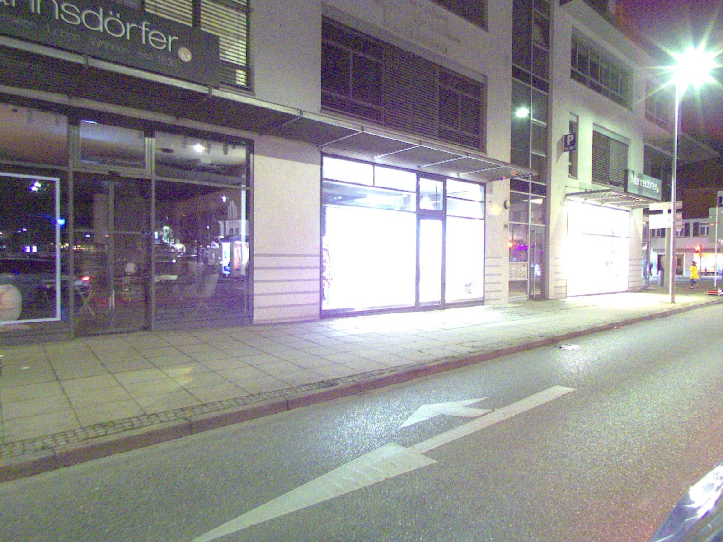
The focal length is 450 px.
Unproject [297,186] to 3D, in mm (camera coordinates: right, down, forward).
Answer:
(-1338, -1687, 9217)

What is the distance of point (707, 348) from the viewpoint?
8.01 m

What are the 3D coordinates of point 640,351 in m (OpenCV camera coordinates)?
(4.65, 1.29, 7.71)

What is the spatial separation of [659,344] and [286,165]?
7.71 m

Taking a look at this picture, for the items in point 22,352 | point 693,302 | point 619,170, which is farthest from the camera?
point 619,170

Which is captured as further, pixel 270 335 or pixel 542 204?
pixel 542 204

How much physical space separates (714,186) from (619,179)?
110 feet

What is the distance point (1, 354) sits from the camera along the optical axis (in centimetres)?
560

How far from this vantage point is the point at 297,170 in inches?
363

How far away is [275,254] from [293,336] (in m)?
2.02

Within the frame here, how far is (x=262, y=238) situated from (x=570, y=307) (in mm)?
9408

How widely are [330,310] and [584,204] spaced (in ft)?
46.1

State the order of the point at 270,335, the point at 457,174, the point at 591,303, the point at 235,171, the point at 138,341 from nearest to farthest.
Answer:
the point at 138,341 < the point at 270,335 < the point at 235,171 < the point at 457,174 < the point at 591,303

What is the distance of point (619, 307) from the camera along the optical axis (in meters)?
13.7

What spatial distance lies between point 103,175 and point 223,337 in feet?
10.4

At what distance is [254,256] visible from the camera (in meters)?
8.58

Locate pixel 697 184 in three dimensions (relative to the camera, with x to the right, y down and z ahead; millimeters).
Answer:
(33129, -8182, 45641)

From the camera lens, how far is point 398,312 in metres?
11.1

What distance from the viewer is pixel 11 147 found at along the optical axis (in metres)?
9.15

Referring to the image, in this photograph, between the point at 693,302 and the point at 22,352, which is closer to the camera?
the point at 22,352

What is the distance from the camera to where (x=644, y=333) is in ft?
31.5

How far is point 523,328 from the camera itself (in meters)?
9.24

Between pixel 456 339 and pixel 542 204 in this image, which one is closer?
pixel 456 339
